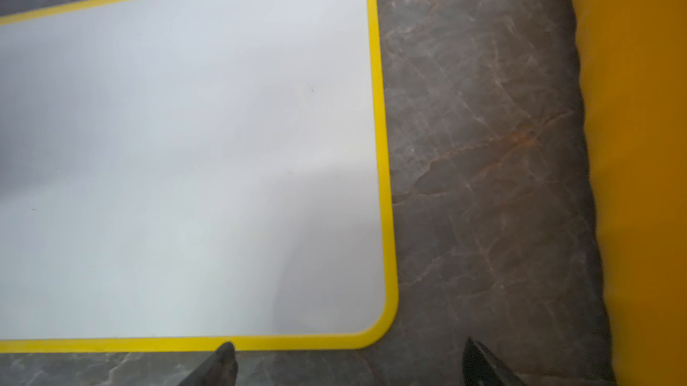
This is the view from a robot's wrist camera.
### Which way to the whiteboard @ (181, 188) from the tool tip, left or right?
Left

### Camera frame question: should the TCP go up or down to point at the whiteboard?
Up

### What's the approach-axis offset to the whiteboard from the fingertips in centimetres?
Approx. 6.8 centimetres

